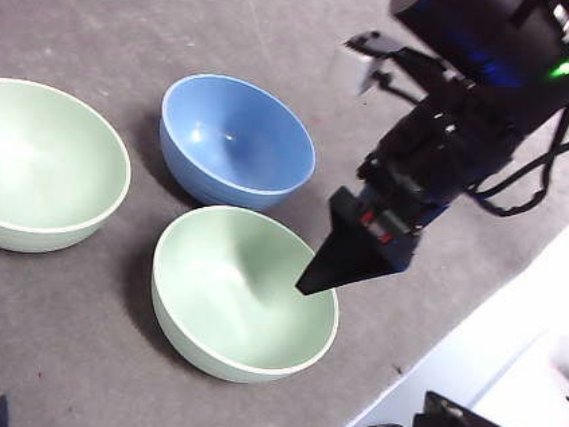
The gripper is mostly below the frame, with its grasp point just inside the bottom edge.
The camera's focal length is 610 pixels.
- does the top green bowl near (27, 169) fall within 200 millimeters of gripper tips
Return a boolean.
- False
